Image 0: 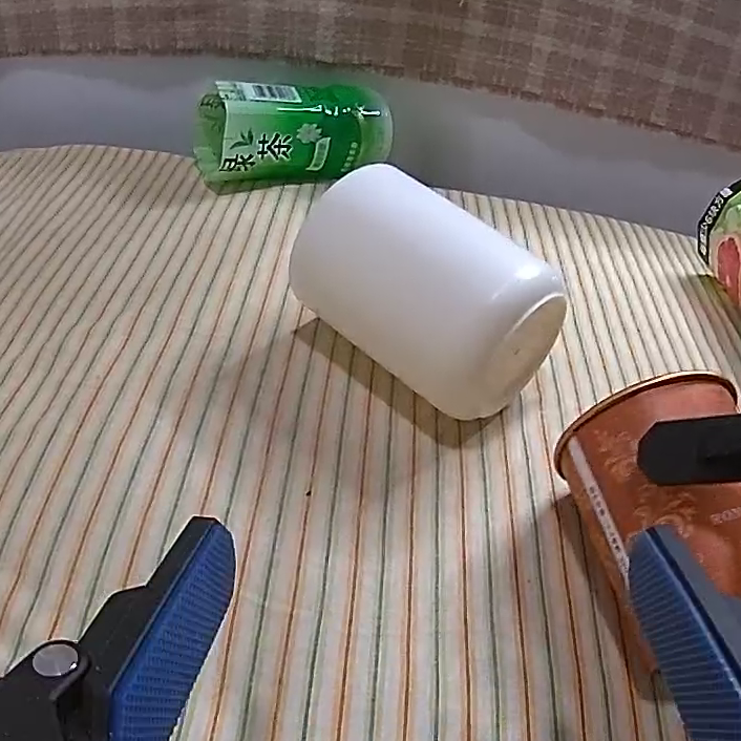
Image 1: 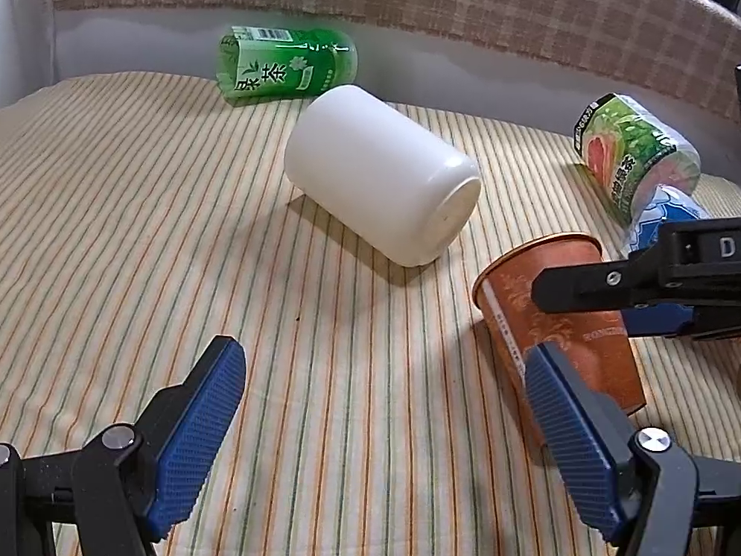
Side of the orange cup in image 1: right.
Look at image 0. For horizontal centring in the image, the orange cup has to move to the left.
